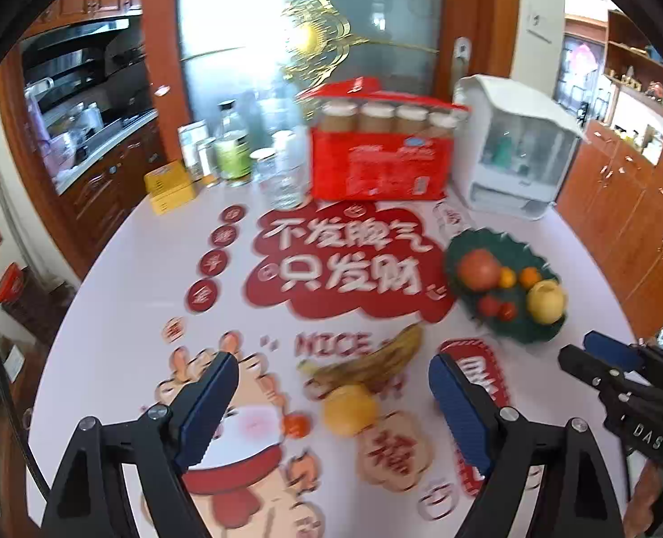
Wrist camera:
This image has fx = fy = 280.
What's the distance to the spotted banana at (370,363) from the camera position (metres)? approx. 0.278 metres
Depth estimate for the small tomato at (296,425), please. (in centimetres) approx. 25.6 centimetres
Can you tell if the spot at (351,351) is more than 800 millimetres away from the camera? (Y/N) N
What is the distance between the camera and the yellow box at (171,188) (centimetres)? approx. 51.4 centimetres
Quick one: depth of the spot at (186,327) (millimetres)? approx. 338 millimetres
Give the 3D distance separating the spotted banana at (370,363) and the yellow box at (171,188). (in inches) approx. 21.1 inches
